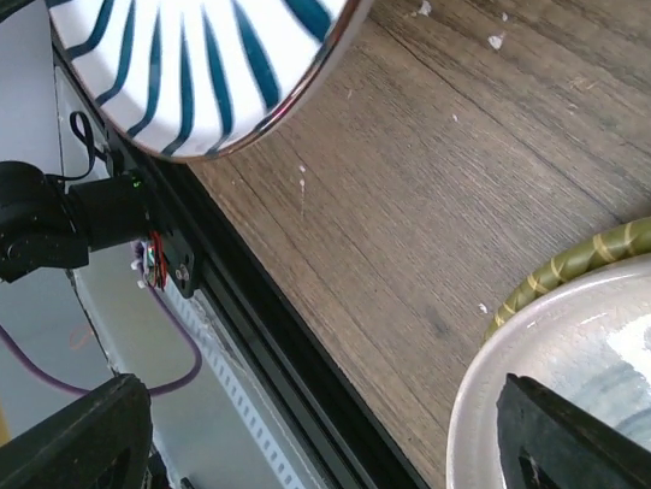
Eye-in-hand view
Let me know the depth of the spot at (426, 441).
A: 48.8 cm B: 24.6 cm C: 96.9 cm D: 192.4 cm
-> B
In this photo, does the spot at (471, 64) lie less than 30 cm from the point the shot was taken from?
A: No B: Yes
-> B
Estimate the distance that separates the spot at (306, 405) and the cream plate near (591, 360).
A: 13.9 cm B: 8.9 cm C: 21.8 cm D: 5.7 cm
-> C
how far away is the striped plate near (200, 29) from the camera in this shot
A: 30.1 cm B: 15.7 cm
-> B
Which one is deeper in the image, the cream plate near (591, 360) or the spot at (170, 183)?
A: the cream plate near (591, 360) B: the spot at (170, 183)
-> B
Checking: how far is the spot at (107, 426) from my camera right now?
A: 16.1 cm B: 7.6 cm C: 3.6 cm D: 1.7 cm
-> B
